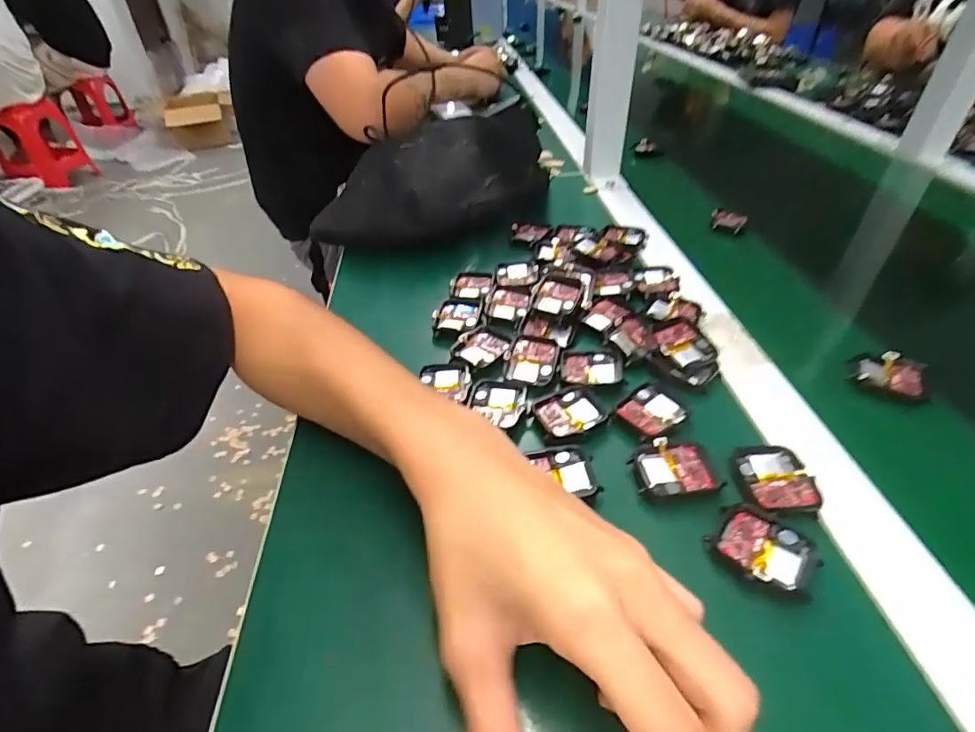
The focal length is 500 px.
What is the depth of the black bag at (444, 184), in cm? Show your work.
Endpoints: (309, 229), (548, 174)
Physical span ≈ 26.9 cm
Span in the image = √((548 − 309)² + (229 − 174)²) = 245 px
Distance from the camera = focal length × physical span / span in the image = 500 × 26.9 / 245 = 54.9 cm
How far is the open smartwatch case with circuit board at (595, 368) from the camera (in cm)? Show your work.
Endpoints: (559, 369), (623, 367)
Physical span ≈ 4.6 cm
Span in the image = √((623 − 559)² + (369 − 367)²) = 64 px
Distance from the camera = focal length × physical span / span in the image = 500 × 4.6 / 64 = 35.9 cm
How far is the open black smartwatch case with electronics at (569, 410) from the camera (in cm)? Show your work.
Endpoints: (541, 428), (593, 399)
Physical span ≈ 3.8 cm
Span in the image = √((593 − 541)² + (428 − 399)²) = 60 px
Distance from the camera = focal length × physical span / span in the image = 500 × 3.8 / 60 = 31.7 cm
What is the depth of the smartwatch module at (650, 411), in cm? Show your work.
Endpoints: (630, 394), (672, 429)
Physical span ≈ 3.5 cm
Span in the image = √((672 − 630)² + (429 − 394)²) = 55 px
Distance from the camera = focal length × physical span / span in the image = 500 × 3.5 / 55 = 31.8 cm
